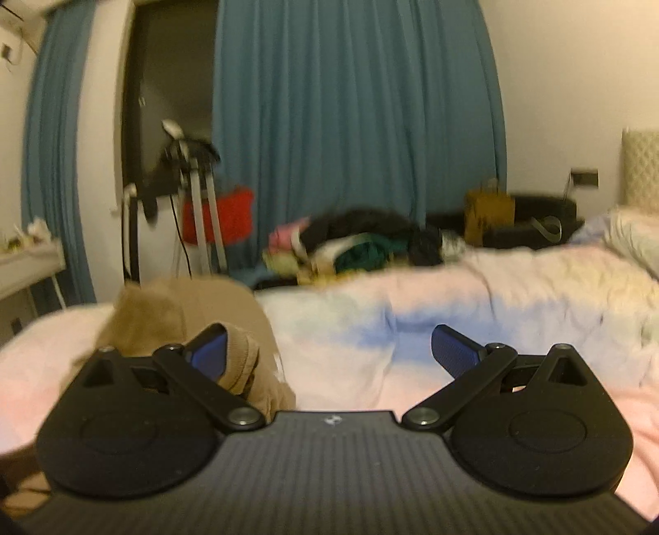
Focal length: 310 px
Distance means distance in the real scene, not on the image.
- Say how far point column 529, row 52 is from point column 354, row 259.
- 165.2 centimeters or so.
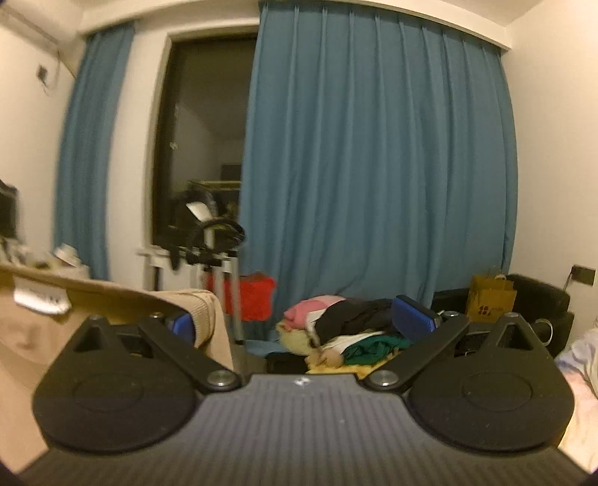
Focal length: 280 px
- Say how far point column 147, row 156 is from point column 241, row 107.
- 66.3 centimeters or so.
